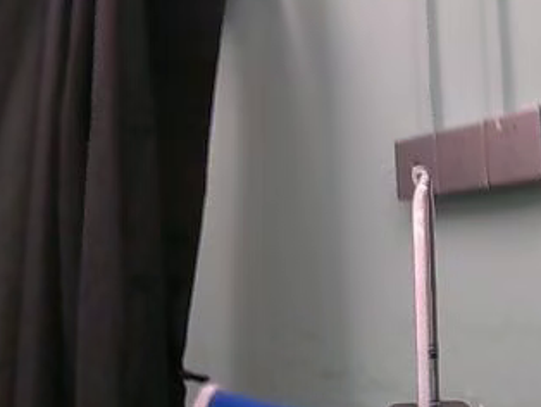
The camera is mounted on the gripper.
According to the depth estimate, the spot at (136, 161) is 112 cm from the camera.
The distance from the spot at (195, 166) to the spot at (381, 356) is 57 cm.
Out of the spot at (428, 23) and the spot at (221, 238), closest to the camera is the spot at (428, 23).
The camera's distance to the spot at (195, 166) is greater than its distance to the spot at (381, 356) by 35 cm.
